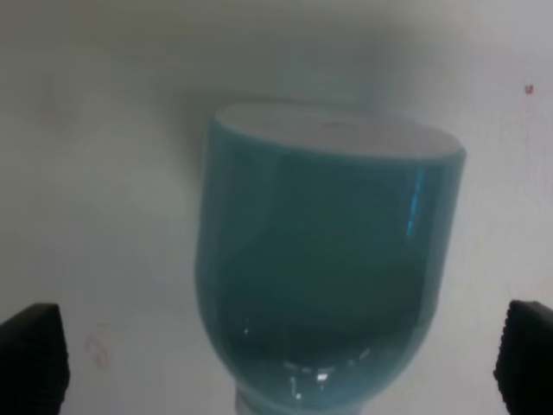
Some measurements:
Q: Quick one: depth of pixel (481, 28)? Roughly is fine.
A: Around 7 in.
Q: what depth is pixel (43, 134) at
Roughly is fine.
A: 8 in or so.
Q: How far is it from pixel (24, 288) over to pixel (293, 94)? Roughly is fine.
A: About 5 in, straight-line.
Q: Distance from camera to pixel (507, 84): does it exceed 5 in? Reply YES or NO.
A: YES
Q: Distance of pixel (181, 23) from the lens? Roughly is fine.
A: Estimated at 7 in.
